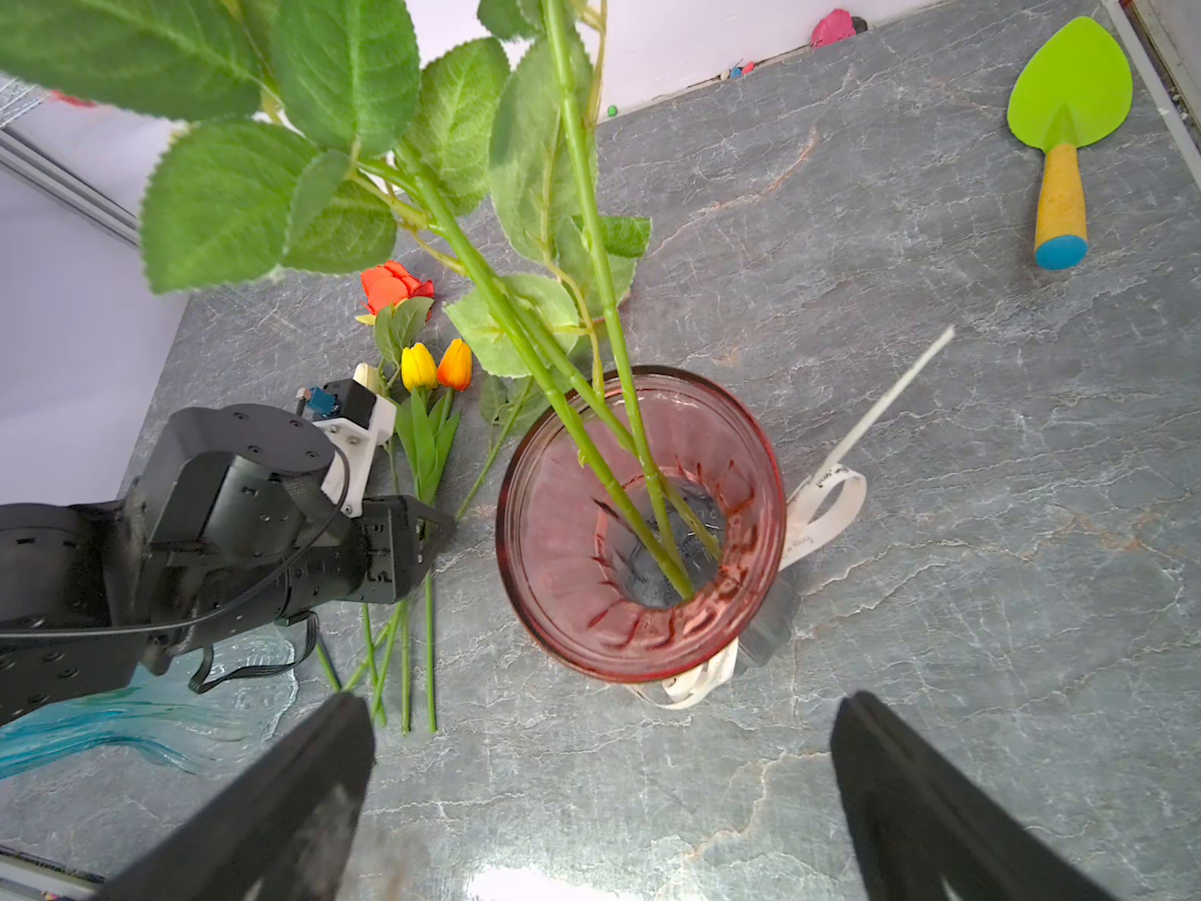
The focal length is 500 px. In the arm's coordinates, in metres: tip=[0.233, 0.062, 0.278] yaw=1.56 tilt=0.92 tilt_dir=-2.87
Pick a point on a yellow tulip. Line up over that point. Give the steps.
Yellow tulip: at (420, 373)
Where the gripper would land: (741, 691)
Error right in the picture: about -0.266 m
Error up in the picture: about 0.251 m
Picture right, in the arm's axes = (cos(yaw), sin(yaw)) = (cos(1.56), sin(1.56)) = (0.011, 1.000)
Picture up, in the arm's axes = (-sin(yaw), cos(yaw)) = (-1.000, 0.011)
Move = error right * picture right + error up * picture up = -0.266 * (0.011, 1.000) + 0.251 * (-1.000, 0.011) = (-0.254, -0.263) m
Goal = tip + move = (0.233, 0.062) + (-0.254, -0.263) = (-0.021, -0.201) m
Length of the move = sqrt((-0.254)^2 + (-0.263)^2) = 0.366 m
Lined up already (within 0.02 m)? 0.366 >= 0.02, so no
